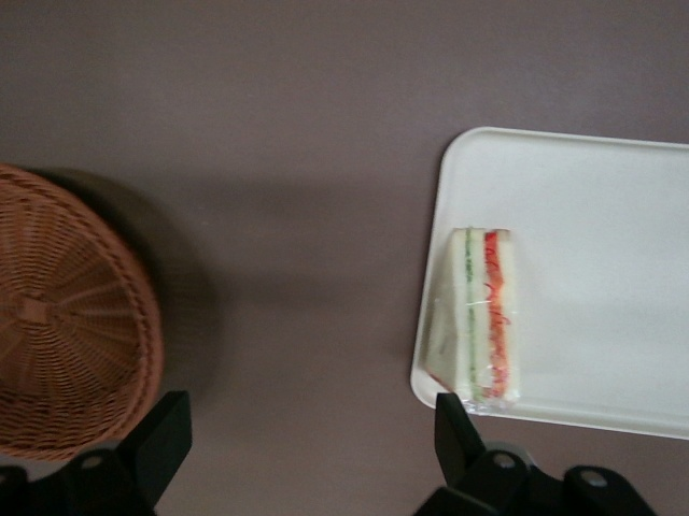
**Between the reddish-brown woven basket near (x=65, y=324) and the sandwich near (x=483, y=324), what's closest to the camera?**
It's the sandwich.

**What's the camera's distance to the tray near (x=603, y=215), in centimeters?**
Roughly 35.3 centimeters from the viewpoint.

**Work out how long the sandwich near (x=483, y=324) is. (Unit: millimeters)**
I'd put the sandwich near (x=483, y=324) at 152 millimeters.

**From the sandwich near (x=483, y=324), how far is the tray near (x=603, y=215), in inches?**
~5.8 inches

